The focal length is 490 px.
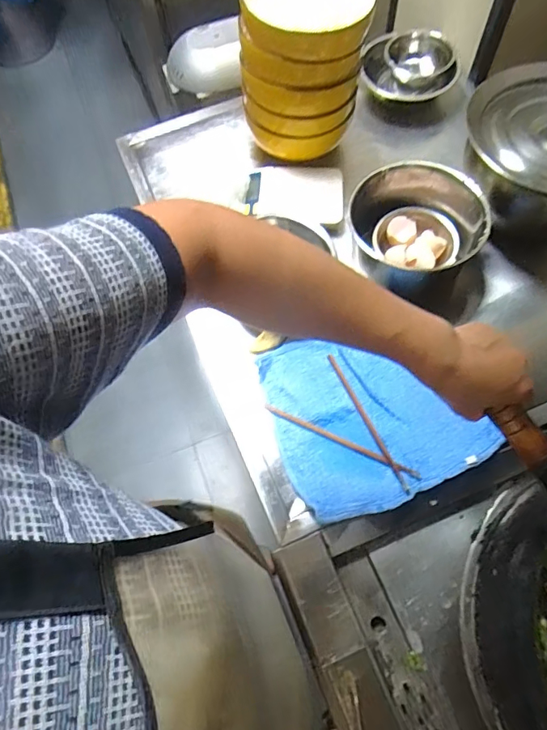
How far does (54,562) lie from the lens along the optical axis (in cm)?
19.3

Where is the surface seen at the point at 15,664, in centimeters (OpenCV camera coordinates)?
(-9.0, 10.4, 16.9)

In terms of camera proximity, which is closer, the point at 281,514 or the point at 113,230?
the point at 113,230

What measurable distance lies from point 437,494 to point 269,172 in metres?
0.588

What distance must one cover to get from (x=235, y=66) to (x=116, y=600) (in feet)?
3.788

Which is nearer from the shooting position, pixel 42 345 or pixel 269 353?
pixel 42 345

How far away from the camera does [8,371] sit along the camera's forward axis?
21.7cm

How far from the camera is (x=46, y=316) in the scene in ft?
0.746

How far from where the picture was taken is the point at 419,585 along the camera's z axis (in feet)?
2.070

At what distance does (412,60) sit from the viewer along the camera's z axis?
907 millimetres

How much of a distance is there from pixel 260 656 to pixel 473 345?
307 millimetres

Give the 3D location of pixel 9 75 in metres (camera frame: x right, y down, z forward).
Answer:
(-1.119, -1.226, 2.065)

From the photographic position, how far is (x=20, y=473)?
0.691ft

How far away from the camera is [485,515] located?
66.0cm

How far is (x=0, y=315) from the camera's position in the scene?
0.694 feet

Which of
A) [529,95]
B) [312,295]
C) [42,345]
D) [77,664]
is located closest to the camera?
[77,664]

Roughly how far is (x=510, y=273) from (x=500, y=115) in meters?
0.240

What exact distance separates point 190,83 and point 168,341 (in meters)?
0.659

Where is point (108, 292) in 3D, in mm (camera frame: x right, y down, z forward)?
(-87, -38, 257)

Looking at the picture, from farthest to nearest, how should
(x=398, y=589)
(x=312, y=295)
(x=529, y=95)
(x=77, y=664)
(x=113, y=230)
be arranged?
(x=529, y=95) > (x=398, y=589) > (x=312, y=295) > (x=113, y=230) > (x=77, y=664)

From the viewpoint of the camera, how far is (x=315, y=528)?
2.057 ft

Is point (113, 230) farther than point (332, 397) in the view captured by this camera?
No

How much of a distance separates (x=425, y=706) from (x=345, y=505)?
0.248 meters
